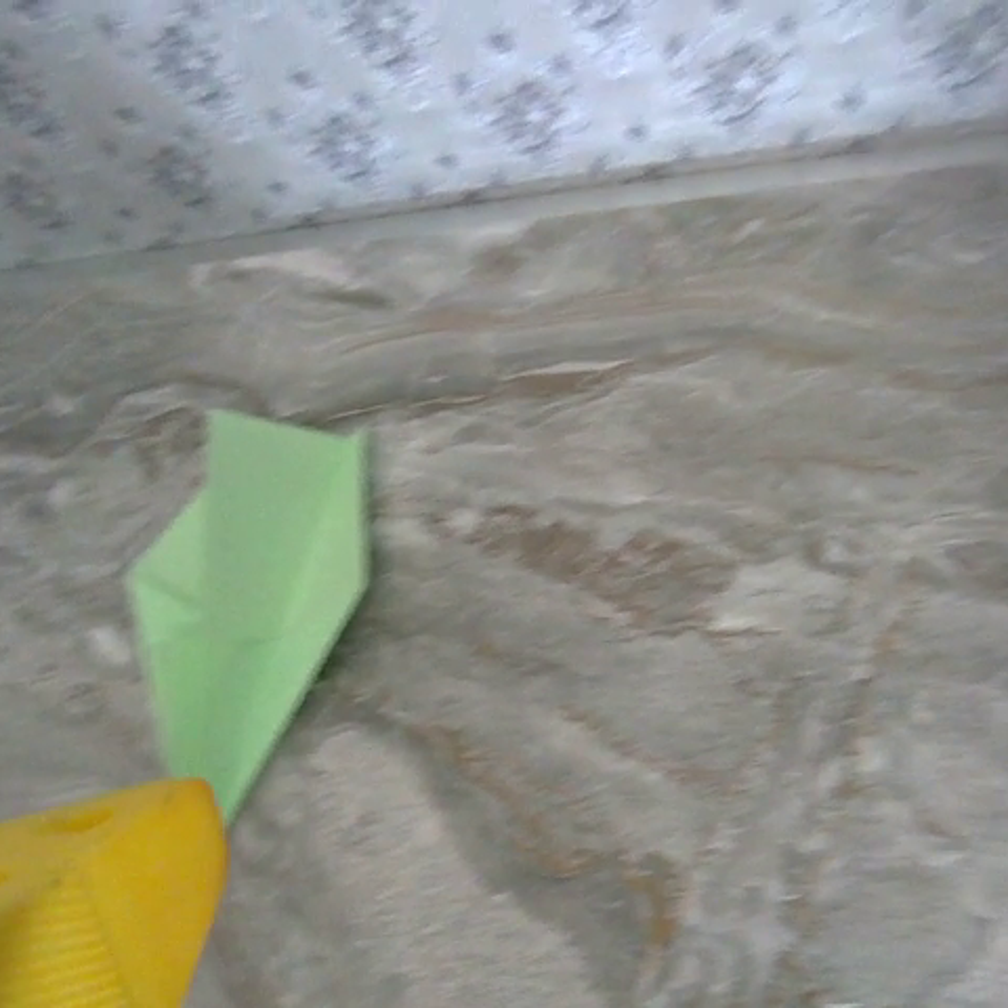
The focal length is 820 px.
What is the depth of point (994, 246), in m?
0.385
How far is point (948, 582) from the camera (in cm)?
31.7
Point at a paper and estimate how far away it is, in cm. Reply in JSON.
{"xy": [246, 593], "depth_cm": 38.7}
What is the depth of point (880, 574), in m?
0.325
